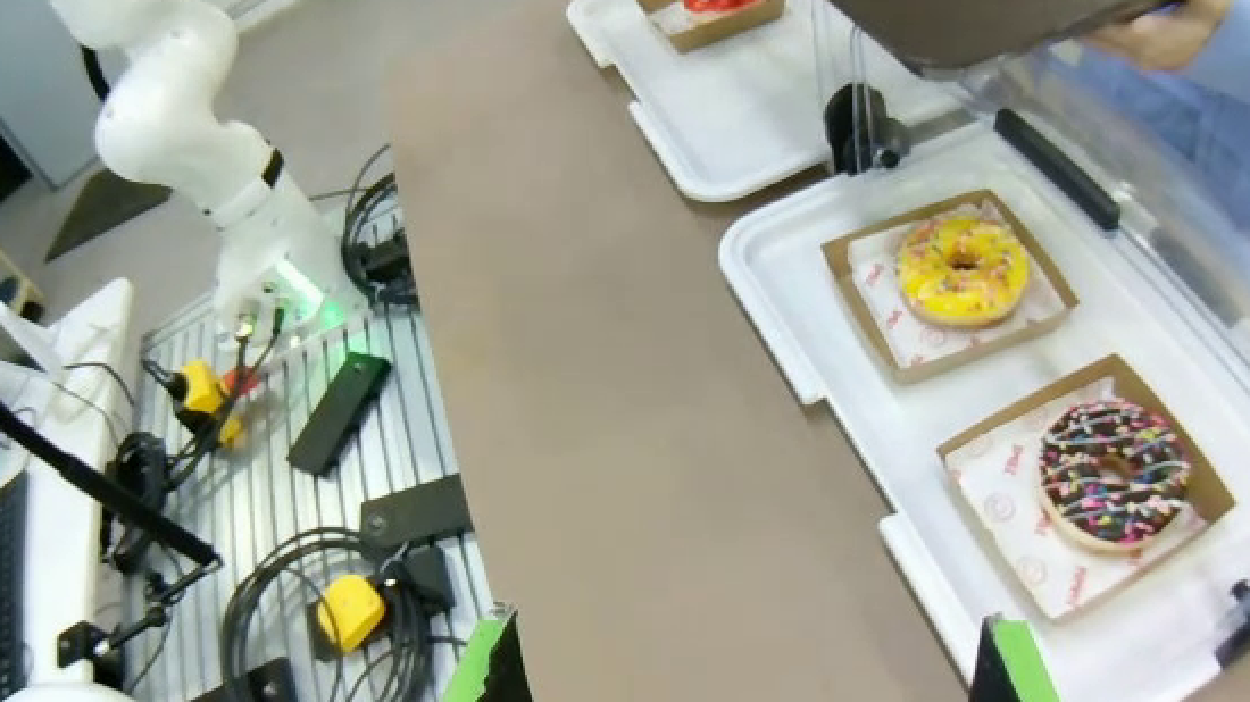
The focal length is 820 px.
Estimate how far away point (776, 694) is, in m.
0.452
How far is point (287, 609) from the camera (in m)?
0.718
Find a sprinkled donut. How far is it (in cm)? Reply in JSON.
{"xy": [1112, 457], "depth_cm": 43.7}
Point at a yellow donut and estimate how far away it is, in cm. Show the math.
Location: (962, 264)
Edges: (898, 271), (1028, 271)
Size in pixels = 1028 - 898 = 130 px
Real size ≈ 9.2 cm
Depth = focal length · real size / size in pixels = 820 · 9.2 / 130 = 58.0 cm
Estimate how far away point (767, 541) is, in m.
0.506
